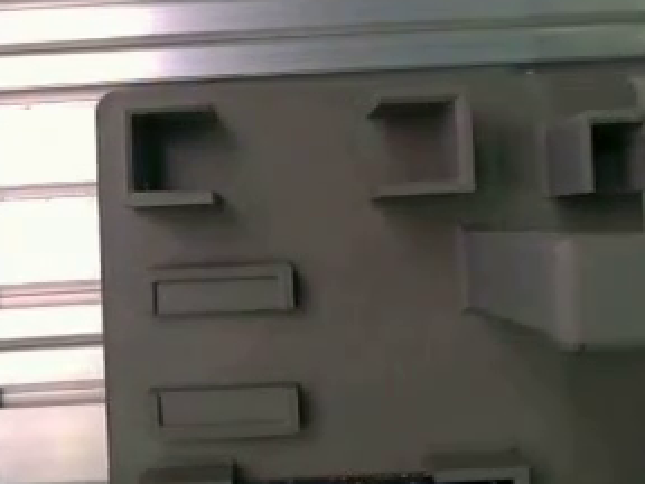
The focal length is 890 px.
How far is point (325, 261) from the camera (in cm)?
35.3
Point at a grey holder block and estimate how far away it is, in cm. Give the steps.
Pixel: (594, 292)
Edge pixels: (568, 234), (568, 350)
Apparent span = 350 − 234 = 116 px
Actual span ≈ 2.8 cm
Distance from the camera = focal length × actual span ÷ apparent span = 890 × 2.8 ÷ 116 = 21.5 cm
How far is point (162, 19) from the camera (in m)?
0.363
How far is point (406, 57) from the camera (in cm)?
36.3
